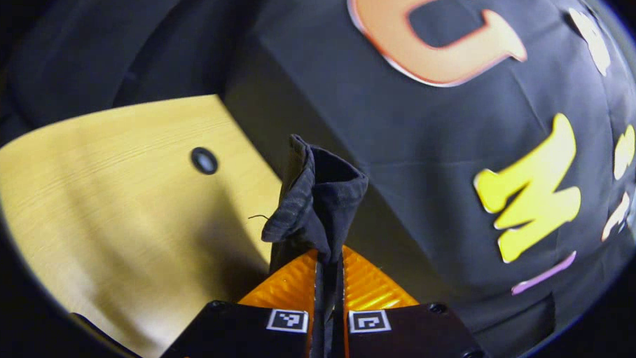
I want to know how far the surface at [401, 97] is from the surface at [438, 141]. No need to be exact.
107mm
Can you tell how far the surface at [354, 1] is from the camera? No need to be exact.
262mm
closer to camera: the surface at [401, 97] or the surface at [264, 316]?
the surface at [264, 316]
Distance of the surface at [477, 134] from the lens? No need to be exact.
317mm
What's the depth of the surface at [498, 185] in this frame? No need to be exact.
332mm
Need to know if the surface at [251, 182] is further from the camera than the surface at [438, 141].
yes
